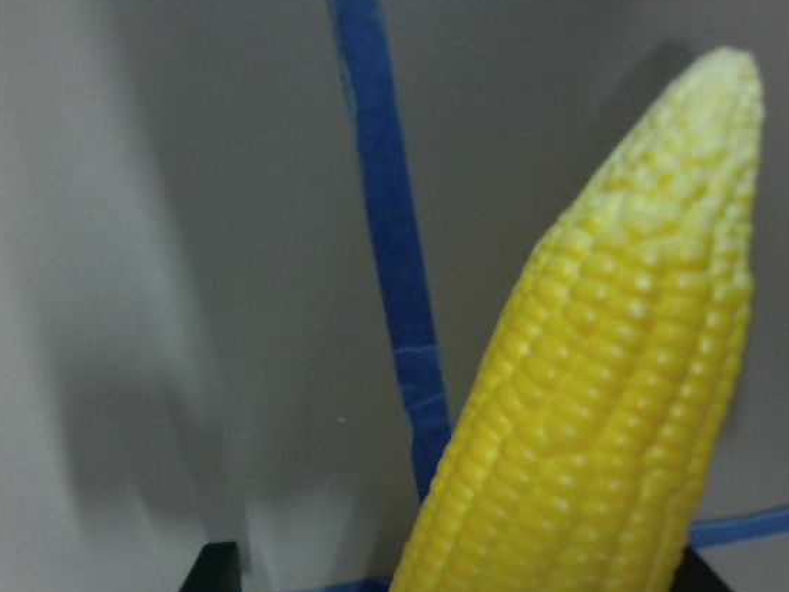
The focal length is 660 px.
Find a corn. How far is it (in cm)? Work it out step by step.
Location: (549, 538)
Opposite edges: (495, 331), (722, 419)
Apparent span = √((722 − 495)² + (419 − 331)²) = 243 px
Real span ≈ 4.2 cm
Distance = focal length × real span ÷ apparent span = 660 × 4.2 ÷ 243 = 11.4 cm
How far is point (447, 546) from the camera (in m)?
0.125
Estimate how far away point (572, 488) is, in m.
0.114
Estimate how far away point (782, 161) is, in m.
0.146
